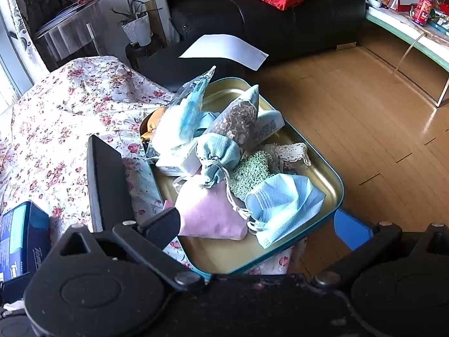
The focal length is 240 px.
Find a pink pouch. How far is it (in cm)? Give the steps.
Pixel: (207, 215)
Edge pixels: (209, 237), (213, 185)
Size in the image = sqrt((213 - 209)**2 + (237 - 185)**2) = 52 px
Actual size ~ 5.4 cm
Depth = focal length * actual size / size in the image = 240 * 5.4 / 52 = 24.9 cm
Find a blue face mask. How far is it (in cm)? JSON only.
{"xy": [284, 202], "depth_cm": 21.4}
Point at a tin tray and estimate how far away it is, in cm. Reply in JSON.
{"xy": [209, 255], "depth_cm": 24.3}
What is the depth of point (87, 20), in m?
0.62
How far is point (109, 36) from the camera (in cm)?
86.3
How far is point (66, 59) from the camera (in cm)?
63.3
